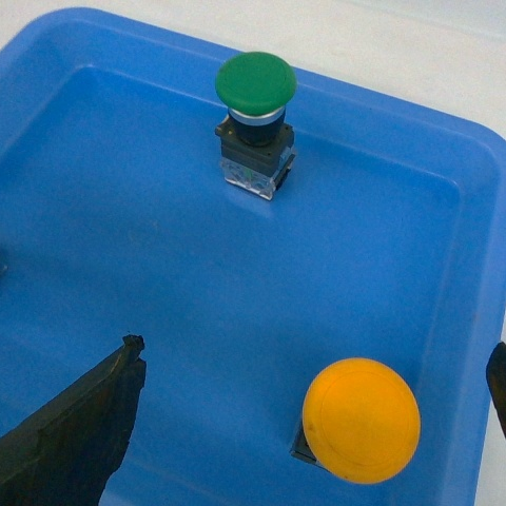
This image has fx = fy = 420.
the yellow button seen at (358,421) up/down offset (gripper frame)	1.8 inches down
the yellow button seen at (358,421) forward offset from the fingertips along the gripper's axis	0.8 inches
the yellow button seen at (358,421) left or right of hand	Right
